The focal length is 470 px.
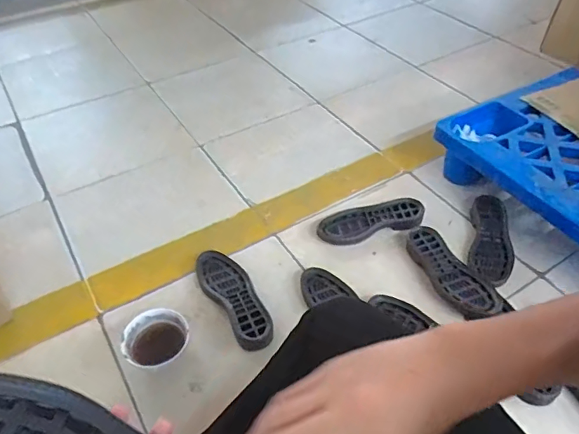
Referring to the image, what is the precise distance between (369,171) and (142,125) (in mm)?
678

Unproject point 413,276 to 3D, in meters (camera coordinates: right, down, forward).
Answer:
(0.262, 0.125, 0.982)

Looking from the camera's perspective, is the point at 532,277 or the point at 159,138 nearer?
the point at 532,277

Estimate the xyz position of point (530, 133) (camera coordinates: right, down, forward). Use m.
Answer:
(0.567, -0.196, 1.095)

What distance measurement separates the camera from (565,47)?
1154 millimetres

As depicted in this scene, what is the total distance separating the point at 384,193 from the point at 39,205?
32.63 inches

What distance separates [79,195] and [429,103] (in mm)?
1067

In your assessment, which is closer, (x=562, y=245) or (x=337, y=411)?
(x=337, y=411)

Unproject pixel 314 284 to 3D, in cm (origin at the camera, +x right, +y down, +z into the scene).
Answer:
(5.1, 13.8, 95.0)

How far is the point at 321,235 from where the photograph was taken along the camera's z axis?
3.406ft

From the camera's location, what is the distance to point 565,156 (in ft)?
3.376

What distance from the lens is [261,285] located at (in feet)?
3.091

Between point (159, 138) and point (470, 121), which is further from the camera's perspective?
point (159, 138)

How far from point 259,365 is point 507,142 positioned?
28.99 inches

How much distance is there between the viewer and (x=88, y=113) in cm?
140.1

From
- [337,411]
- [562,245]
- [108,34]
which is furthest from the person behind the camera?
[108,34]

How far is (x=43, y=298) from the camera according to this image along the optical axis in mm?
917

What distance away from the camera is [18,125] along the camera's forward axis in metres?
1.383

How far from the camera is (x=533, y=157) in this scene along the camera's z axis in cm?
102.7

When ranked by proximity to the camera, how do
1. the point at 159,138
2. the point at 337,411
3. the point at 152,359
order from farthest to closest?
the point at 159,138 > the point at 152,359 > the point at 337,411

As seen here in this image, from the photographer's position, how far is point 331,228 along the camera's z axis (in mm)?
1051

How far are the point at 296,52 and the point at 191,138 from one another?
645 mm

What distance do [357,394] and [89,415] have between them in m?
0.175
